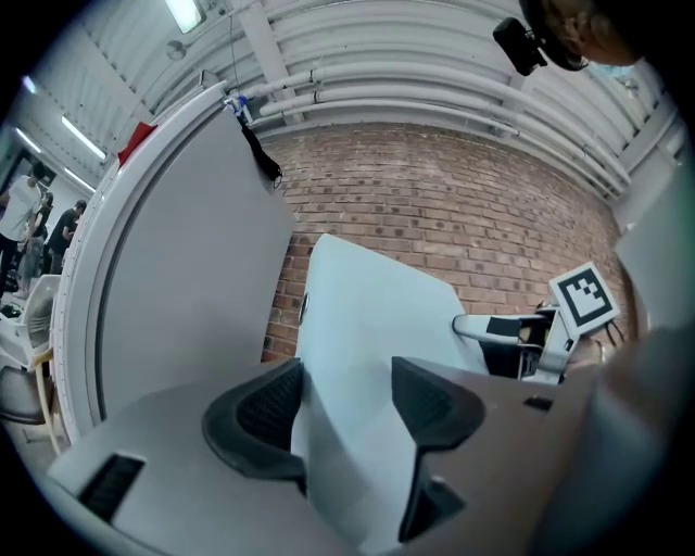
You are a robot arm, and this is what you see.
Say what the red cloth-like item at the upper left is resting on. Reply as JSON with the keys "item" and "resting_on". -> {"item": "red cloth-like item", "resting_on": "top edge of the grey-white panel"}
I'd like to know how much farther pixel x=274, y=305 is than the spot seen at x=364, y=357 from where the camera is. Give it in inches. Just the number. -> 22.0
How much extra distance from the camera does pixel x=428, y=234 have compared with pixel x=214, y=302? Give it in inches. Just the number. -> 13.0
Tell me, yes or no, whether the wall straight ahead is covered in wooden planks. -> No, it's brick.
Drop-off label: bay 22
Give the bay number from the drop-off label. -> 22
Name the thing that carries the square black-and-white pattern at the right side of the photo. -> A fiducial marker tag
